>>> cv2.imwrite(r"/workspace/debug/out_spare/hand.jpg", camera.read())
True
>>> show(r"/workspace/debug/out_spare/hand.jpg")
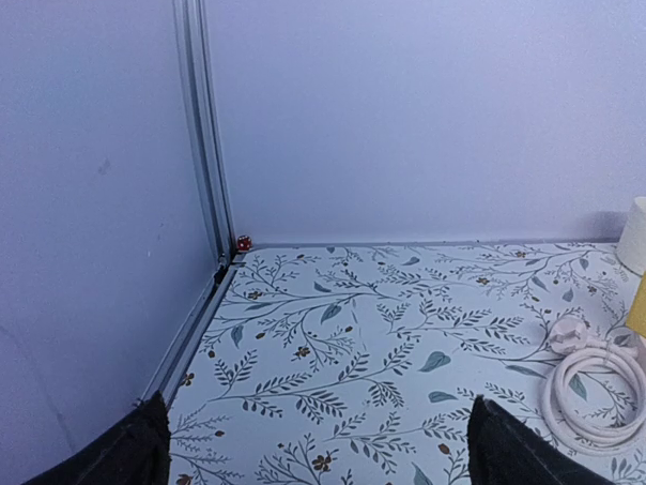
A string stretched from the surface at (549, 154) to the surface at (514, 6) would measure 8.1 inches.
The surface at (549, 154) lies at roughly 16.9 inches from the camera.
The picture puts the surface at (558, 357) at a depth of 10.8 inches.
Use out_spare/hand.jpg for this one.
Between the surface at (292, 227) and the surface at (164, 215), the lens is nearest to the surface at (164, 215).
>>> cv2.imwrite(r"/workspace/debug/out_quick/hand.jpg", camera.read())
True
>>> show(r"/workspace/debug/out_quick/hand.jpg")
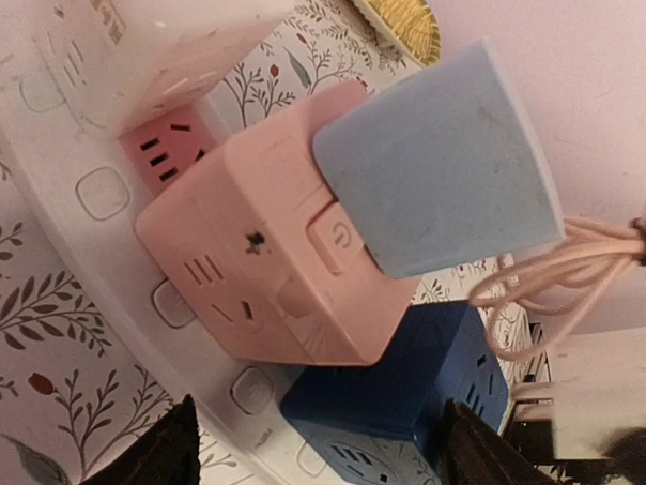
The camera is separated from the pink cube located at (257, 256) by 2.9 inches.
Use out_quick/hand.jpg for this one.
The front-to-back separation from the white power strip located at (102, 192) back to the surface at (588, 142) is 11.6 inches.
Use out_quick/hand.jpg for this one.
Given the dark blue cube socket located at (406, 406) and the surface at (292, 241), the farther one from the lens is the dark blue cube socket located at (406, 406).
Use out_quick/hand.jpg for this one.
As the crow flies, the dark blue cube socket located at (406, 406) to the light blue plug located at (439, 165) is 2.7 inches.
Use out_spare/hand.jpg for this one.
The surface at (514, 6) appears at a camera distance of 13.7 inches.
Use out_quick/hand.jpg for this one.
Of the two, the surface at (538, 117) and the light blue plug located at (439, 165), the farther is the surface at (538, 117).
